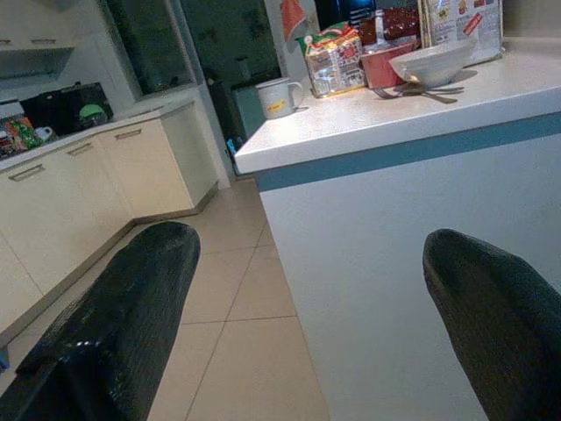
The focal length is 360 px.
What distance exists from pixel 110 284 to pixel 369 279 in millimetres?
660

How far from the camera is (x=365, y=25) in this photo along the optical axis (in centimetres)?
88.1

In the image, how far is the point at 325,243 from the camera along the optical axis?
2.171 ft

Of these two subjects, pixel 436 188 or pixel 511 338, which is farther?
pixel 436 188

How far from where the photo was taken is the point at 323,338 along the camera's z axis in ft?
2.577

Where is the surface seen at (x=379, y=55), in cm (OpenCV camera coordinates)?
(21.2, -34.4, 78.6)

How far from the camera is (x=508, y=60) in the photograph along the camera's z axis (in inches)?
28.24

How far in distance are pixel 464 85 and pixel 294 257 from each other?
0.434 meters

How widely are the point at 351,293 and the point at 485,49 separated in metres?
0.597

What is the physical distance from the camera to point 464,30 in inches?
29.58

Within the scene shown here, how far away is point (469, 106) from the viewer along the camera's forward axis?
500 millimetres

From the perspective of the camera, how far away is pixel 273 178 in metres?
0.616

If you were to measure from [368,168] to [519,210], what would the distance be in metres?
0.252

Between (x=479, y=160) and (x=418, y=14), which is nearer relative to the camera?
(x=479, y=160)

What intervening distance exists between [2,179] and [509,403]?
2174 mm

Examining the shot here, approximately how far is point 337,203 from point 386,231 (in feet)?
0.327

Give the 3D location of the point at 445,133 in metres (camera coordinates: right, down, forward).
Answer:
(0.239, -0.114, 0.522)

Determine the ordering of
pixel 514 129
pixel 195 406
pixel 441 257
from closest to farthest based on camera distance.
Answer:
pixel 441 257 < pixel 514 129 < pixel 195 406

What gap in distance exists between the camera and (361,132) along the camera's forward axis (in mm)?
541

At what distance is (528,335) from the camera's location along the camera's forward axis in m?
0.061

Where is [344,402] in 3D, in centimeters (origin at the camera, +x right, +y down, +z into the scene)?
(15.3, 47.6, 88.3)

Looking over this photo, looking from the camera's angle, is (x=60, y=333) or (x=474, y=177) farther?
(x=474, y=177)

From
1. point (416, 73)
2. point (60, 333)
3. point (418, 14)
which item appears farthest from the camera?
point (418, 14)
